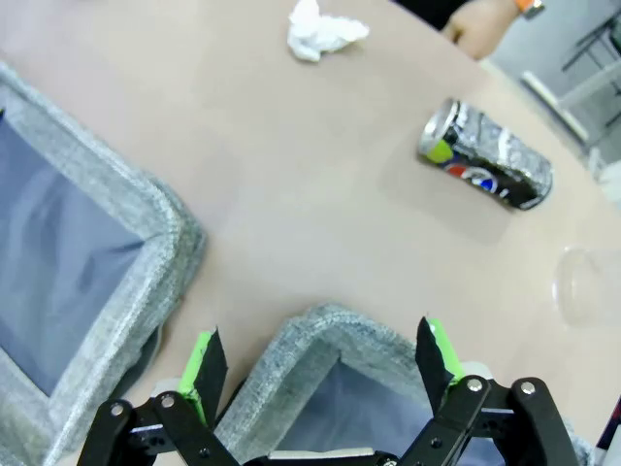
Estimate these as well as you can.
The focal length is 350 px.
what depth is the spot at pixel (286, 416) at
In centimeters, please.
about 22cm
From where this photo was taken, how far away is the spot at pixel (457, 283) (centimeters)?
about 27cm
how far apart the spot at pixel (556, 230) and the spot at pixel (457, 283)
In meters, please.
about 0.13m
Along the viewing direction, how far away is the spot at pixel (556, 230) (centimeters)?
about 29cm
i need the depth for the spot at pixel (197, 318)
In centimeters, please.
about 24cm
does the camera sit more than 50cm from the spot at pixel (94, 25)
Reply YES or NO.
NO
